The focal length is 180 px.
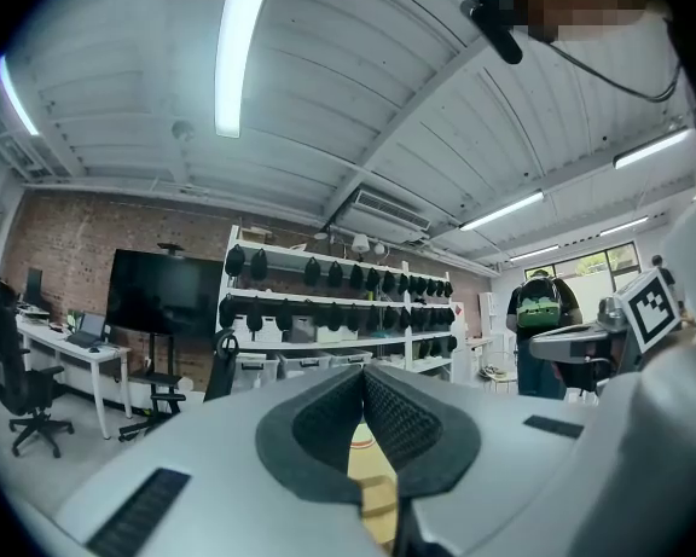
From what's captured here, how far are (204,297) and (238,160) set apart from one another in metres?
1.540

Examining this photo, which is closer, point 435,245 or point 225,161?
point 225,161

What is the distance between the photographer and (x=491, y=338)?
3247 mm

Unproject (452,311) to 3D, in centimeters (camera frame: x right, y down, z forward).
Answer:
(158.2, 50.6, 251.8)

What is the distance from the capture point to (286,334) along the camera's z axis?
1522 millimetres

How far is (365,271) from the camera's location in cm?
202.8

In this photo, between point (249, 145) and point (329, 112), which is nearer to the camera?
point (329, 112)

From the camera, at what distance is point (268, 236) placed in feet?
5.624

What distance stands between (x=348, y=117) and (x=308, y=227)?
1510mm

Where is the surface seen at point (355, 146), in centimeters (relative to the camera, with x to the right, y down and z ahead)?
(6.4, -131.9, 158.8)

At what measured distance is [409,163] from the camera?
1.734m

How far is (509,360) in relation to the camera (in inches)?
135.42

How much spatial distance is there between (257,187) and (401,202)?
2.007 m

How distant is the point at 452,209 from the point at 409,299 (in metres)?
1.594

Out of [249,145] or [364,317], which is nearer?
[249,145]

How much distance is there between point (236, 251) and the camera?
1388mm

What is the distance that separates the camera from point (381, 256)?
9.791ft
